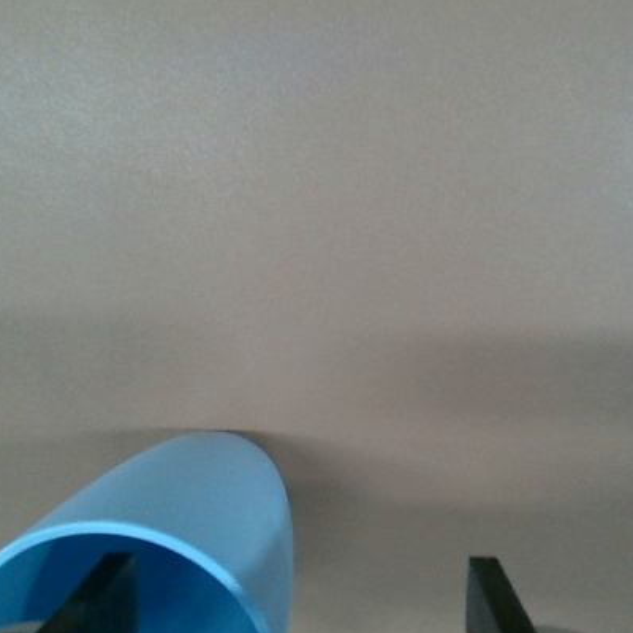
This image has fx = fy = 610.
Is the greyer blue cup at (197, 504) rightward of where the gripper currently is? No
